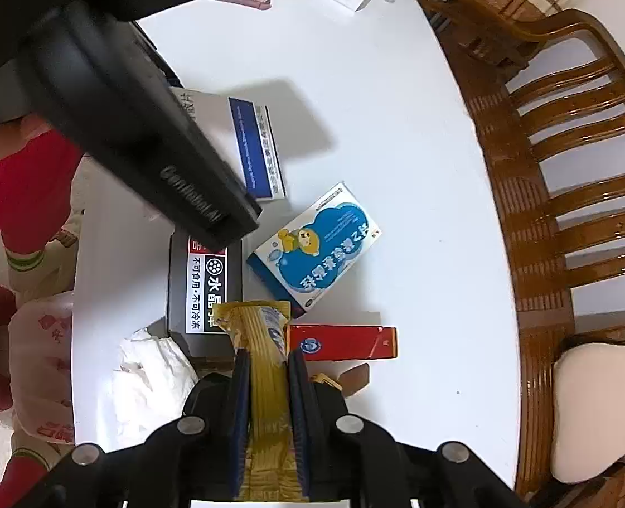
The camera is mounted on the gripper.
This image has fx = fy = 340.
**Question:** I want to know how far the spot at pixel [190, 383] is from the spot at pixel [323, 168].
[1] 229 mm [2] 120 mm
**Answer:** 1

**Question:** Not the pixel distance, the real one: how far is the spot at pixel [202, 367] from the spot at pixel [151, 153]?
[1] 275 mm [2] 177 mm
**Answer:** 2

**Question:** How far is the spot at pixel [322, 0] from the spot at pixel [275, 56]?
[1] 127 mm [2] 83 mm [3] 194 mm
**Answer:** 3

